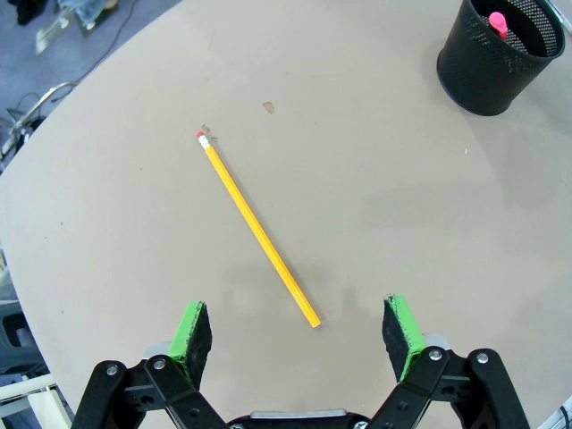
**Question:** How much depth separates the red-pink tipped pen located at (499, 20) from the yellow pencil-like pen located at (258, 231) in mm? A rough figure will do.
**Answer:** 114

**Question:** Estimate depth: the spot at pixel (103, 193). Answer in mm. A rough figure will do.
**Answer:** 282

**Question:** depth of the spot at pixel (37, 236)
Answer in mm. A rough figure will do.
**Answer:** 294

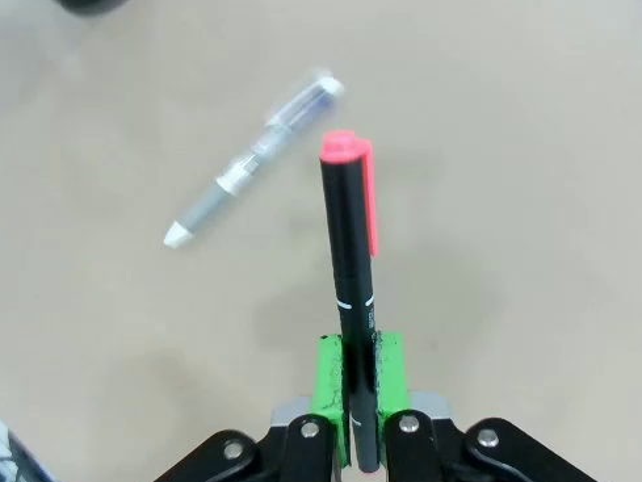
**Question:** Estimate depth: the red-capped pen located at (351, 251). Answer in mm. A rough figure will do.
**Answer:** 119

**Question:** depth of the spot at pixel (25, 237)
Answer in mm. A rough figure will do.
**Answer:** 290

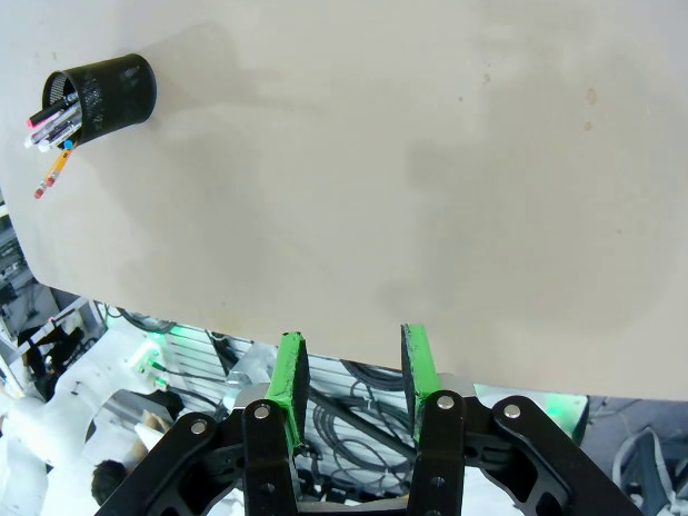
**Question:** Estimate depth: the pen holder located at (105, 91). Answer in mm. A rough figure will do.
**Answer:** 290

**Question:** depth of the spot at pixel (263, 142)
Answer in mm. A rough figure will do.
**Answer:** 349

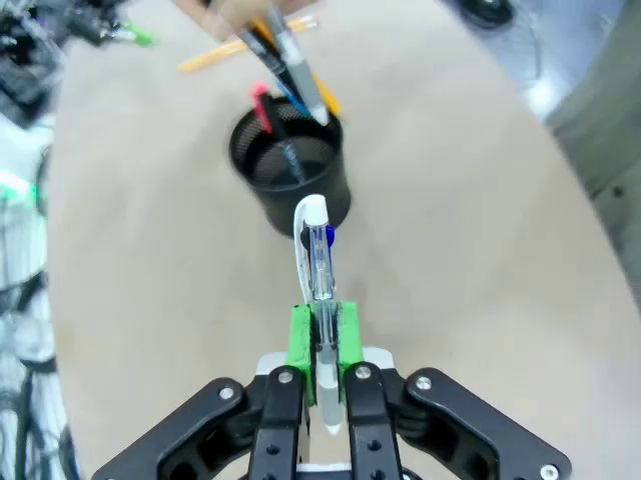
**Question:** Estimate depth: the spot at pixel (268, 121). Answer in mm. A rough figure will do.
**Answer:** 252

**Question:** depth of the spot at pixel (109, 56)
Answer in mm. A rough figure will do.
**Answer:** 451

